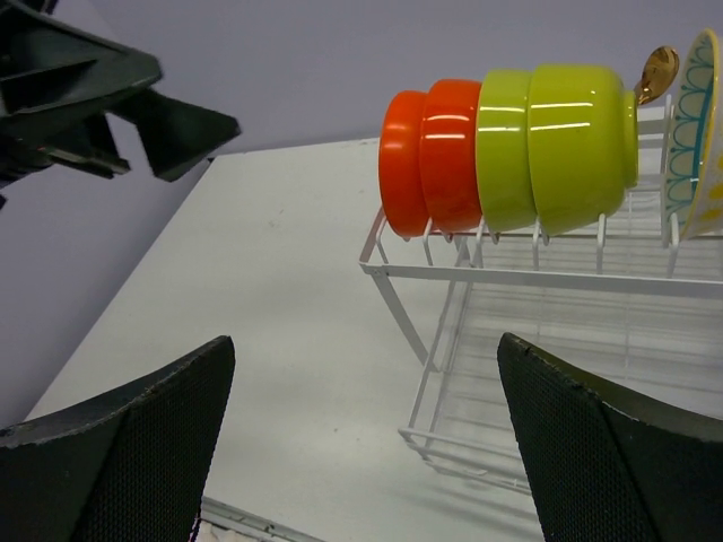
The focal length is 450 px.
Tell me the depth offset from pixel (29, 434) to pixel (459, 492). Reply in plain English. Taking pixel (29, 434) as the reference, pixel (459, 492) is farther away by 0.385 meters.
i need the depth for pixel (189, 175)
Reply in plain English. In camera coordinates, pixel (189, 175) has a depth of 1.085 meters.
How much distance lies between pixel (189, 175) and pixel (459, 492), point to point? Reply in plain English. Taking depth into account, pixel (189, 175) and pixel (459, 492) are 0.954 meters apart.
